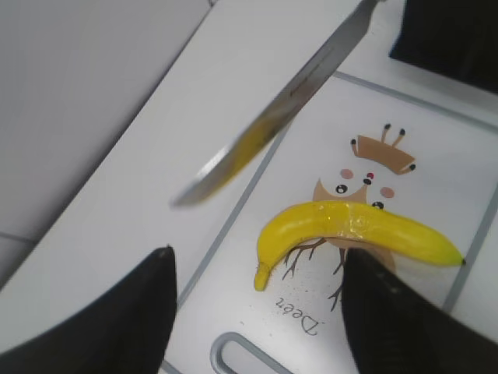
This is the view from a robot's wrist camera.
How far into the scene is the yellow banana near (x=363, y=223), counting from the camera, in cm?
Depth: 34.8 centimeters.
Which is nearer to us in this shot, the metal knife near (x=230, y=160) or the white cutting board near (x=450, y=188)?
That would be the white cutting board.
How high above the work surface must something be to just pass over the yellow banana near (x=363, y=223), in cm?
Its top is 3.7 centimeters up.
